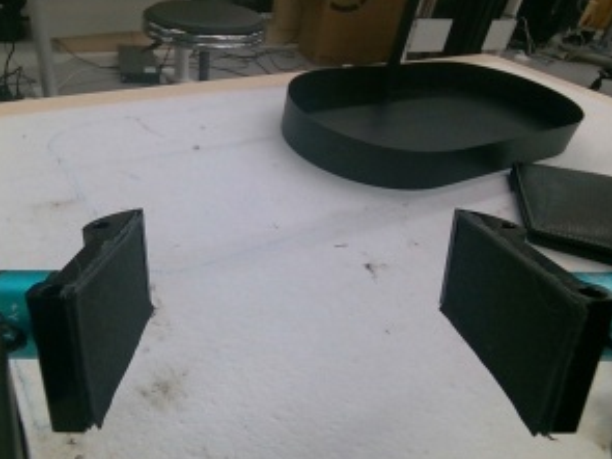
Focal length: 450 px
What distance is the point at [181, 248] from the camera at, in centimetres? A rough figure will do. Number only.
23

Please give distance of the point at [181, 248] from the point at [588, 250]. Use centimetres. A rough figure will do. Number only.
24

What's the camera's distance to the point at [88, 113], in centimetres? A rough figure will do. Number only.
34

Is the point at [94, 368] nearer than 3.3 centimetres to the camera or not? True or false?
False.

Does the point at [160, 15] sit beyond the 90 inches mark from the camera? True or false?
False.

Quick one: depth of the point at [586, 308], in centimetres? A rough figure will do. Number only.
7

